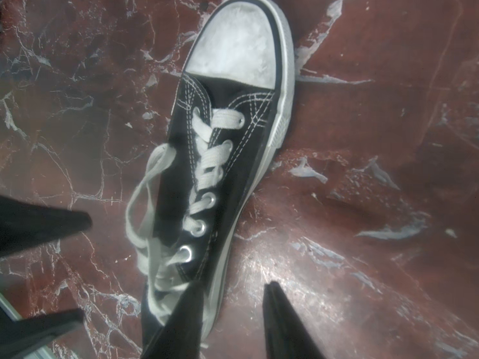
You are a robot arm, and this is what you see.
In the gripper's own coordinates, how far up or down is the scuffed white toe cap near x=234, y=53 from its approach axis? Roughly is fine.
Up by 0.09 m.
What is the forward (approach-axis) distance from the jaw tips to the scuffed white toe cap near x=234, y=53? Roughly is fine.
0.09 m.
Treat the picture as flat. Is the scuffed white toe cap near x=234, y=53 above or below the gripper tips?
Above.
